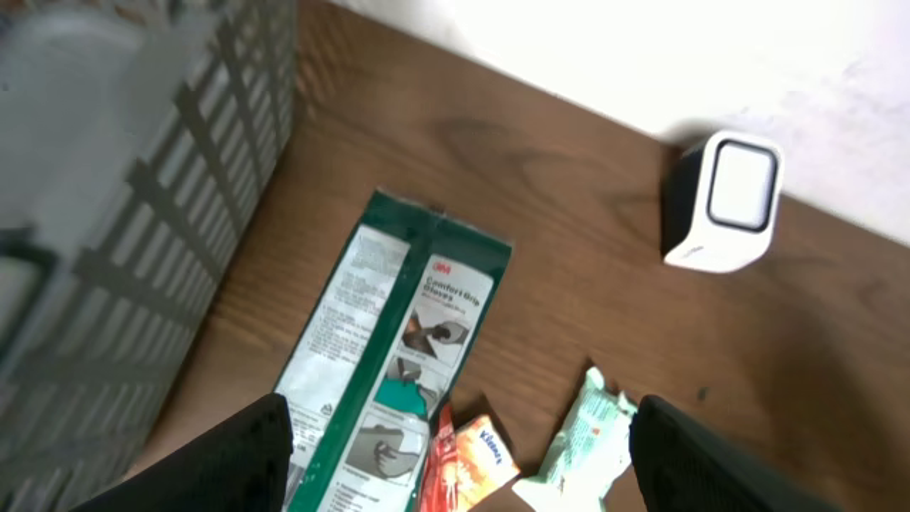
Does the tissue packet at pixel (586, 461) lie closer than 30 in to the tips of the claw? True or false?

True.

